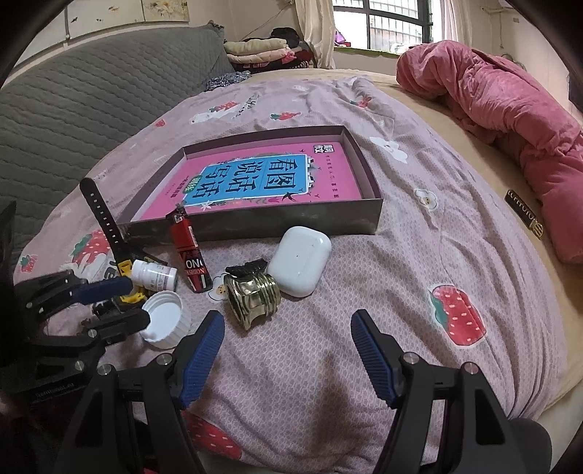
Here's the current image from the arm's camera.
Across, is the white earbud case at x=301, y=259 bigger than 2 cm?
Yes
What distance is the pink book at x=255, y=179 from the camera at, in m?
0.282 m
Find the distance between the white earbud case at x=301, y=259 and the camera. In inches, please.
7.1 in
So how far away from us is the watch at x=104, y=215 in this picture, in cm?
16.1 cm
